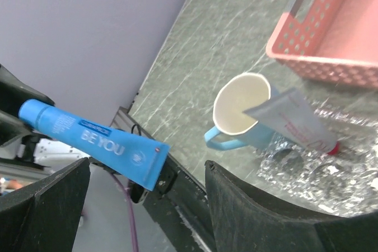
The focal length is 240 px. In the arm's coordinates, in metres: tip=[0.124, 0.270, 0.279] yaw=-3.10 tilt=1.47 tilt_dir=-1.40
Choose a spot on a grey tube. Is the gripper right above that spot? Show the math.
Grey tube: pixel (293, 119)
Going straight down, the gripper lands at: (326, 219)
Gap right in the image: about 0.041 m (as if seen from straight overhead; perspective puts the point's pixel left of the landing spot)
Gap up in the image: about 0.070 m
Image right, in the arm's axes = (cos(yaw), sin(yaw)) = (cos(-3.10), sin(-3.10)) = (-0.999, -0.042)
Image up, in the arm's axes = (-sin(yaw), cos(yaw)) = (0.042, -0.999)
Move = gap right * image right + gap up * image up = 0.041 * (-0.999, -0.042) + 0.070 * (0.042, -0.999) = (-0.038, -0.072) m
New position = tip + move = (0.124, 0.270) + (-0.038, -0.072) = (0.086, 0.198) m
Distance to move = sqrt((-0.038)^2 + (-0.072)^2) = 0.081 m
Lined up (within 0.02 m)? 0.081 >= 0.02, so no
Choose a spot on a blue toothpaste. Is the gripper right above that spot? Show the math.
Blue toothpaste: pixel (98, 141)
Going straight down, the gripper lands at: (326, 219)
Gap right in the image: about -0.073 m
Gap up in the image: about 0.047 m
Image right, in the arm's axes = (cos(yaw), sin(yaw)) = (cos(-3.10), sin(-3.10)) = (-0.999, -0.042)
Image up, in the arm's axes = (-sin(yaw), cos(yaw)) = (0.042, -0.999)
Move = gap right * image right + gap up * image up = -0.073 * (-0.999, -0.042) + 0.047 * (0.042, -0.999) = (0.075, -0.044) m
New position = tip + move = (0.124, 0.270) + (0.075, -0.044) = (0.199, 0.226) m
Distance to move = sqrt(0.075^2 + (-0.044)^2) = 0.087 m
Lined up (within 0.02 m)? 0.087 >= 0.02, so no
